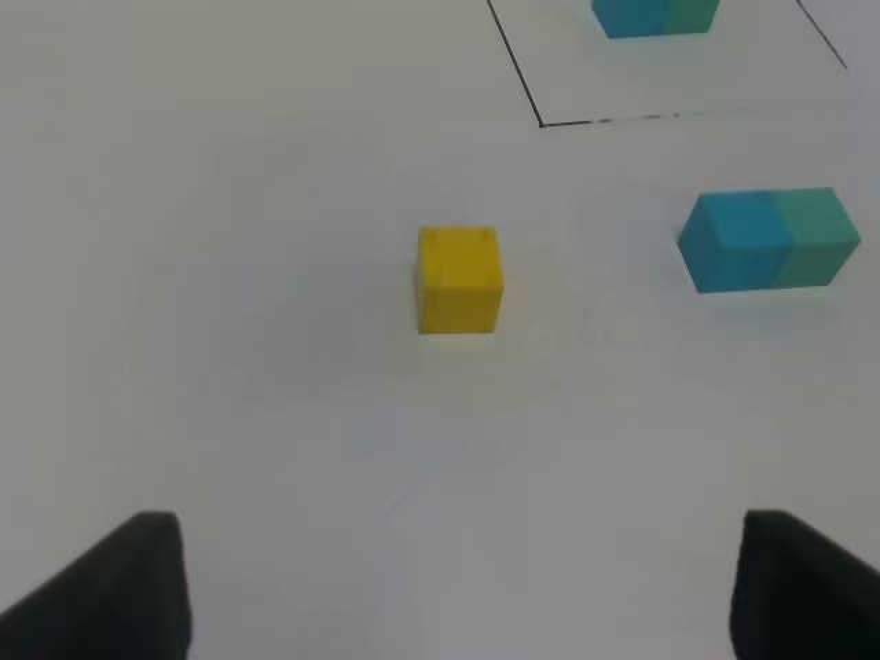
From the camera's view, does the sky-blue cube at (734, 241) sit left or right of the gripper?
right
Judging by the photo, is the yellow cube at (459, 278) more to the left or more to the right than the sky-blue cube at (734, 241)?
left
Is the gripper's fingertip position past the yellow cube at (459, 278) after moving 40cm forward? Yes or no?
yes
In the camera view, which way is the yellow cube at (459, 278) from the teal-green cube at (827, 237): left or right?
left
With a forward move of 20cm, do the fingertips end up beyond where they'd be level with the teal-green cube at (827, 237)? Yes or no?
no
